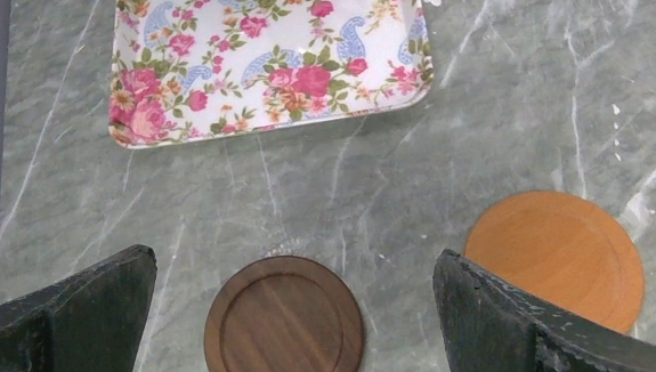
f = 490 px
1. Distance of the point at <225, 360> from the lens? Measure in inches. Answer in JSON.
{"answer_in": 10.6}
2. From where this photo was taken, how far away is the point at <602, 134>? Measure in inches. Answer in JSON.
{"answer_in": 11.5}
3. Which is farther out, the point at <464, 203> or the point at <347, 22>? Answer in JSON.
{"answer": "point at <347, 22>"}
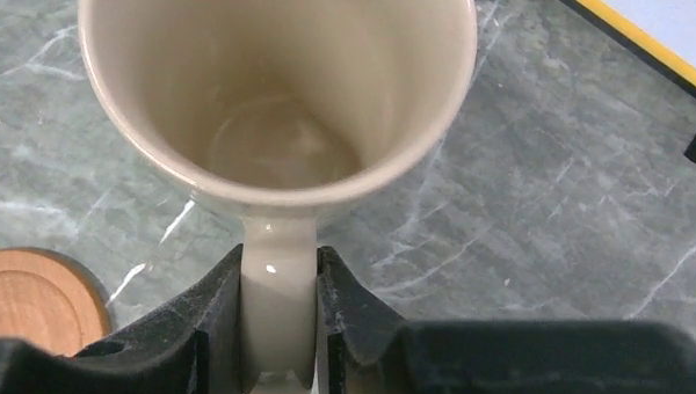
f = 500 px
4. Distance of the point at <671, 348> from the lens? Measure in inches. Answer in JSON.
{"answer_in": 1.4}
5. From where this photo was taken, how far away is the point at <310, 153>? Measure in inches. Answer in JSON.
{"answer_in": 7.8}
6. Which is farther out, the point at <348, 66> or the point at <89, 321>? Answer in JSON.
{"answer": "point at <89, 321>"}
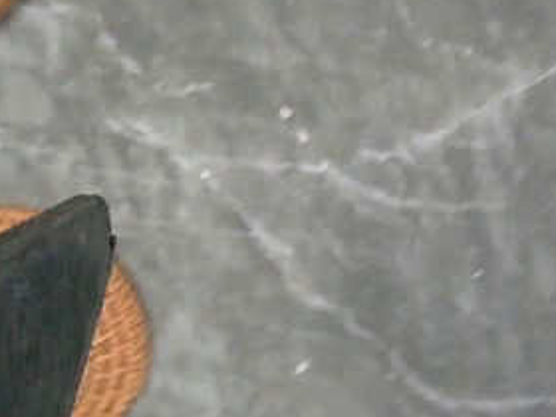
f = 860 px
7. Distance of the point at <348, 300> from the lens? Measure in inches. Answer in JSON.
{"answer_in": 12.8}
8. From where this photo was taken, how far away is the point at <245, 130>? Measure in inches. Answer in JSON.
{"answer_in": 12.2}
